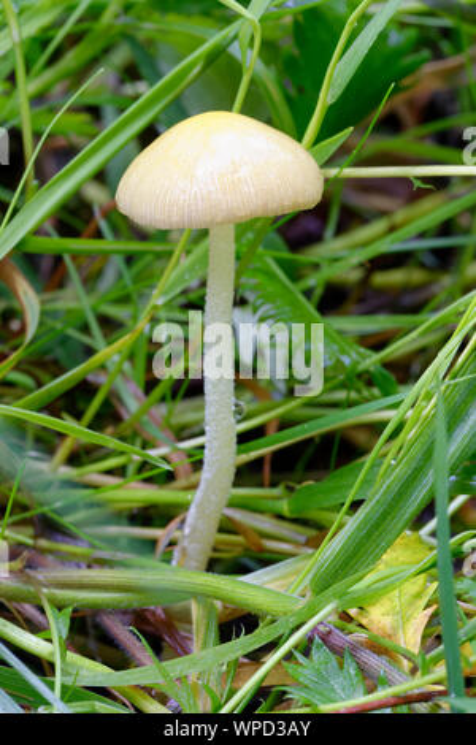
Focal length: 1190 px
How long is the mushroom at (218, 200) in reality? 6.8 cm
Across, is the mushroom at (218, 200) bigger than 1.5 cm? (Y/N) Y
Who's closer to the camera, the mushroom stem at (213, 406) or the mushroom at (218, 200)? the mushroom
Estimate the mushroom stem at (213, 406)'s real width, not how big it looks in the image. 0.4 cm
